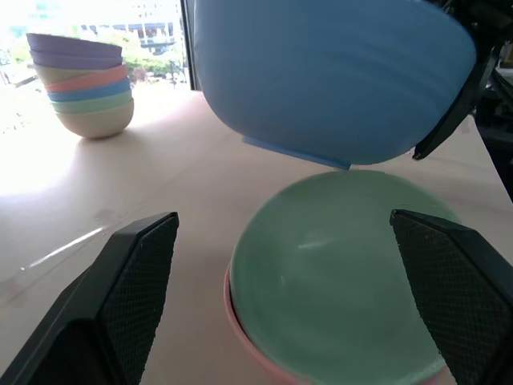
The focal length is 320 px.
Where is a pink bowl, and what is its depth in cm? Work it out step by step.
Pixel: (113, 75)
Edge pixels: (51, 92), (126, 71)
Apparent span = √((126 - 51)² + (92 - 71)²) = 78 px
Real span ≈ 11.3 cm
Distance = focal length × real span / apparent span = 320 × 11.3 / 78 = 46.4 cm
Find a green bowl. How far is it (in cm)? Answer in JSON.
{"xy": [109, 102], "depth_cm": 49.4}
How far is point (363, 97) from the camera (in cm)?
14.2
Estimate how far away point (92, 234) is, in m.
0.315
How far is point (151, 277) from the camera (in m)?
0.078
